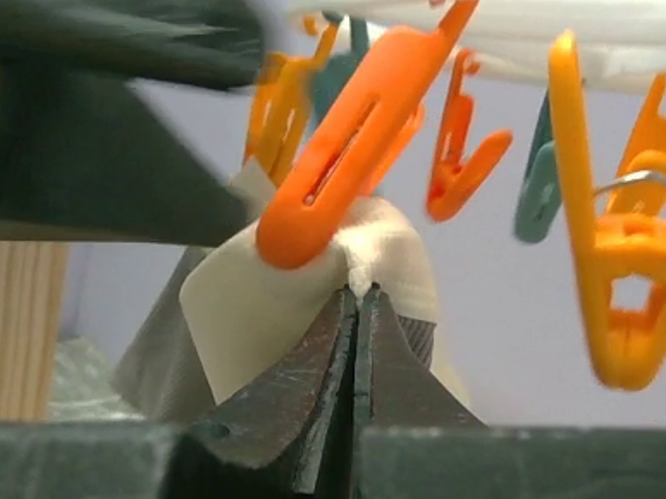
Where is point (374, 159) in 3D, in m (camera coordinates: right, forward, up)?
(0.009, 0.138, 0.019)

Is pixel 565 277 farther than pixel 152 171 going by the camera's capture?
Yes

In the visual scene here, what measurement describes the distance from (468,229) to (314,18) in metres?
0.312

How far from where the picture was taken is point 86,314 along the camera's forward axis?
2.609ft

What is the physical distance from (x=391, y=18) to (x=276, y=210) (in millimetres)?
60

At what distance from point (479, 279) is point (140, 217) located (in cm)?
33.1

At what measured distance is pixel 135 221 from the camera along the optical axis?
19.0 centimetres

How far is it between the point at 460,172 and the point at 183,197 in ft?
0.256

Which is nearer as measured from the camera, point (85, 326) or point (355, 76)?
point (355, 76)

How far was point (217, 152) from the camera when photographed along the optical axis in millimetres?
628

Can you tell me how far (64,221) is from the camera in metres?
0.187

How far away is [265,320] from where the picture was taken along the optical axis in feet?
0.496

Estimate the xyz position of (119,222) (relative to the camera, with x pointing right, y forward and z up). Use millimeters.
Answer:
(-58, 189, 7)

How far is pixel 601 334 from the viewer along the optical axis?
10.2 centimetres

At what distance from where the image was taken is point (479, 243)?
478mm

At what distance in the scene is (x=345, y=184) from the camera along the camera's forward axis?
0.454ft

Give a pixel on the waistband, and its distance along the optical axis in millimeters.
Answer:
(271,288), 148 millimeters
